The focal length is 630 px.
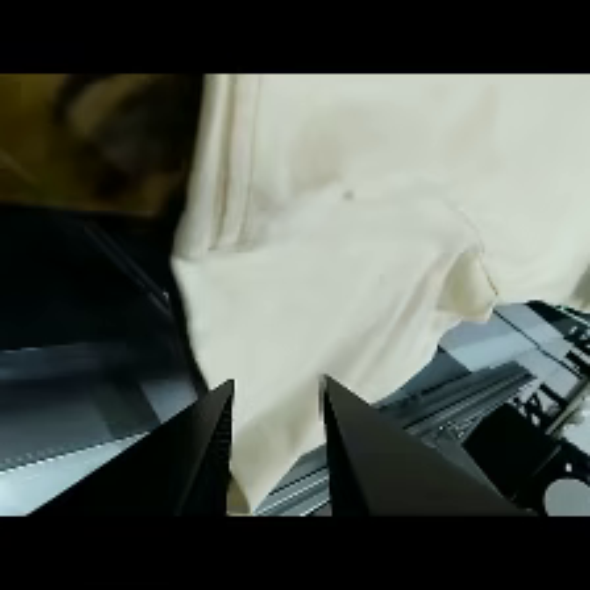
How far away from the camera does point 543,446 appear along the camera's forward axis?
0.663 metres

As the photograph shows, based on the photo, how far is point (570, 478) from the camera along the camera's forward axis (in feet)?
2.132

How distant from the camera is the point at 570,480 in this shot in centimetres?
64.5

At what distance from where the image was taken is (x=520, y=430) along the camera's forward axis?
67.8cm

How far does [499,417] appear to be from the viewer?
690mm

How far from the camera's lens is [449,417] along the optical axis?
583 millimetres

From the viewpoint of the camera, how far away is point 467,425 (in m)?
0.636

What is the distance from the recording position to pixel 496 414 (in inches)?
27.25
